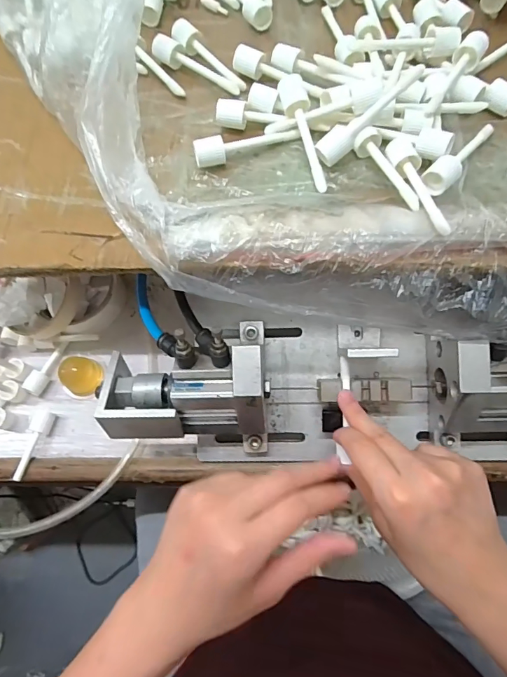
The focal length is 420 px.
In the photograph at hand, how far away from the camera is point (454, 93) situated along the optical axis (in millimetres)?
307

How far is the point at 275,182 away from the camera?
0.300 m

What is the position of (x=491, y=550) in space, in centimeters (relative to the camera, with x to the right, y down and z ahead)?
(14.0, 12.4, 24.7)

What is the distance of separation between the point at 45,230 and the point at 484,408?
0.342 metres

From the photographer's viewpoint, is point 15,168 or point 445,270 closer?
point 445,270

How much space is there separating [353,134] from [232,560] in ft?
0.899

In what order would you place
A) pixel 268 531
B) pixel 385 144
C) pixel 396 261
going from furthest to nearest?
pixel 385 144 > pixel 396 261 > pixel 268 531

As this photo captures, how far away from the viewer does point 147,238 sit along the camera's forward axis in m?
0.273

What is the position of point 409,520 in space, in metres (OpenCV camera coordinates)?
(0.090, 0.105, 0.244)

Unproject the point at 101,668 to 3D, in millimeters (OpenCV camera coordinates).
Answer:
(-86, 188, 241)

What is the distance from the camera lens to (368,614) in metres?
0.404

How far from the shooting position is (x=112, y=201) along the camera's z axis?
0.268 meters

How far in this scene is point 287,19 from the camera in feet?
1.182

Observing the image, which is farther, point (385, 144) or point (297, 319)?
point (297, 319)

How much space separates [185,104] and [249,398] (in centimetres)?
23.9

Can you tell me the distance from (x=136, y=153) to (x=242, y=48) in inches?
4.61

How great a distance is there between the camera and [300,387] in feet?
1.201

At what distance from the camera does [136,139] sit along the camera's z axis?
0.307m

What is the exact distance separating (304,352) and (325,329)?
2.6 cm

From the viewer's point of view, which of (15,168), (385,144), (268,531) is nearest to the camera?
(268,531)

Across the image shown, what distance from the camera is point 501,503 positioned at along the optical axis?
1.836 feet

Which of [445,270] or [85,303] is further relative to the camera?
[85,303]

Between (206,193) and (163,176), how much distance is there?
3.9 centimetres
